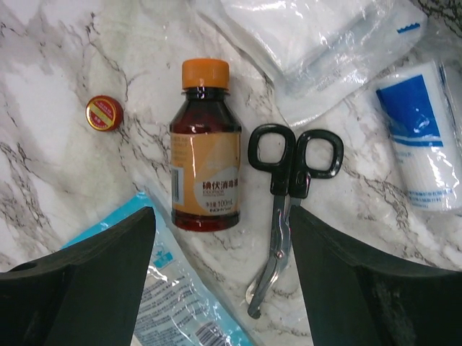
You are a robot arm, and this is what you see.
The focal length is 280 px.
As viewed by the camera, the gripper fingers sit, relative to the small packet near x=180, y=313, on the right.
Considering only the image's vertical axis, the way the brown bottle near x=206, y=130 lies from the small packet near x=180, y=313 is up.
